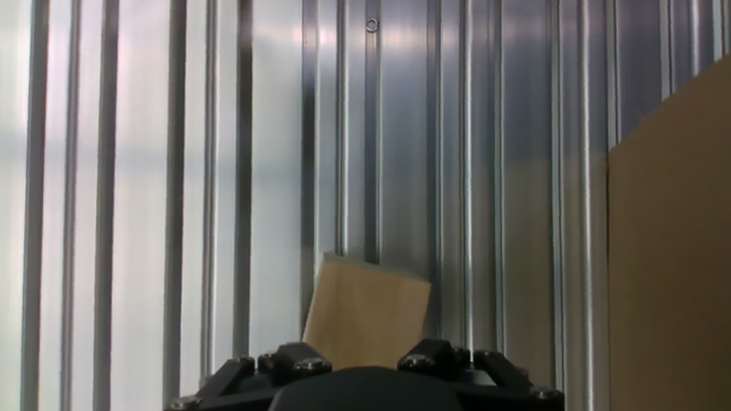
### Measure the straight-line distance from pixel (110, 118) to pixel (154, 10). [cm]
~7.2 centimetres

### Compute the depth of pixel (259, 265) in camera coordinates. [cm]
The depth is 33.7 centimetres.

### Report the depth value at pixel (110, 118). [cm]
Approximately 33.3 centimetres.

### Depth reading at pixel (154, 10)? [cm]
33.6 centimetres.

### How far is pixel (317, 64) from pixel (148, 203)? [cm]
Roughly 13.4 centimetres.

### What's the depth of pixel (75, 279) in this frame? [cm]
The camera is 32.9 centimetres from pixel (75, 279).

